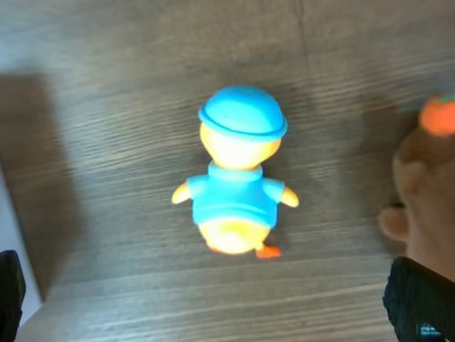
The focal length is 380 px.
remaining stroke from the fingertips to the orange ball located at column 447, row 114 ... 11.4 cm
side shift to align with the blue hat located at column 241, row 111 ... right by 1.7 cm
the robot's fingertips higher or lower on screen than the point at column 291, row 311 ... higher
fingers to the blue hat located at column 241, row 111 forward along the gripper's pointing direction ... 13.0 cm
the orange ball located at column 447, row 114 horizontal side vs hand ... right
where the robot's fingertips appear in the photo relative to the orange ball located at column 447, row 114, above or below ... below
